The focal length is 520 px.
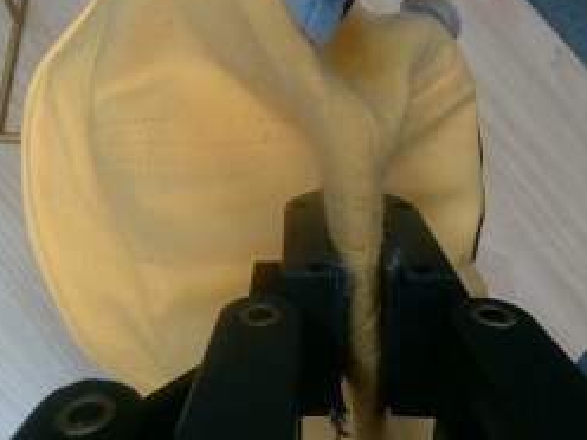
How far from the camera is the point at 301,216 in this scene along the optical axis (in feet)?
0.33

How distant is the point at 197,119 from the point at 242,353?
0.288 ft

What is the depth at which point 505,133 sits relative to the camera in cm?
38.2

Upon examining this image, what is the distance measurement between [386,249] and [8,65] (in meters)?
0.31

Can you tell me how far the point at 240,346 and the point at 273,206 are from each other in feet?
0.24

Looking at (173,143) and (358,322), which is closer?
(358,322)

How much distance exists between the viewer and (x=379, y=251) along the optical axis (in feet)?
0.29

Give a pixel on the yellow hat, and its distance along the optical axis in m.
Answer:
(185, 143), 0.141 m

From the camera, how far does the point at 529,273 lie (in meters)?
0.36

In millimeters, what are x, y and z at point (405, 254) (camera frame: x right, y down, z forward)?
(18, 6, 84)

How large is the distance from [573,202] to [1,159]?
15.38 inches

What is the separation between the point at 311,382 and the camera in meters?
0.08

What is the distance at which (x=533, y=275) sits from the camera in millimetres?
362

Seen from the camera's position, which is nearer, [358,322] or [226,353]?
[226,353]

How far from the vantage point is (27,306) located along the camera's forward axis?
28.9cm

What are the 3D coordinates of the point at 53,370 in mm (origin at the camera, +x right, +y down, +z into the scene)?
(-133, 83, 285)

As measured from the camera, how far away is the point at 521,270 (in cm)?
36.1

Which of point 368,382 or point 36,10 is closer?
point 368,382
